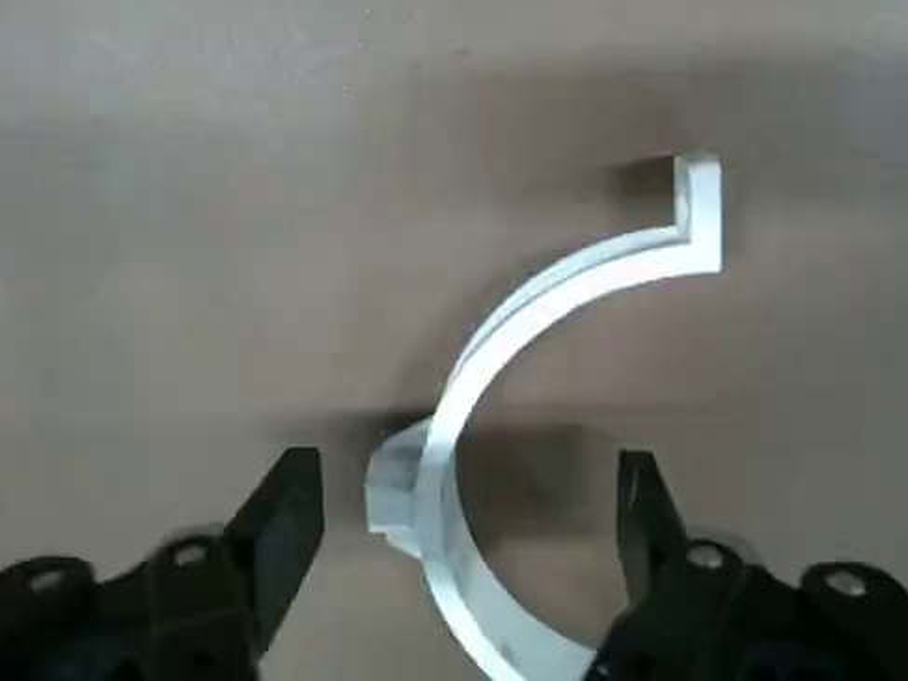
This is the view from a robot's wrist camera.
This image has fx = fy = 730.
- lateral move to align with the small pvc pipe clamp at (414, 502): left by 1.1cm
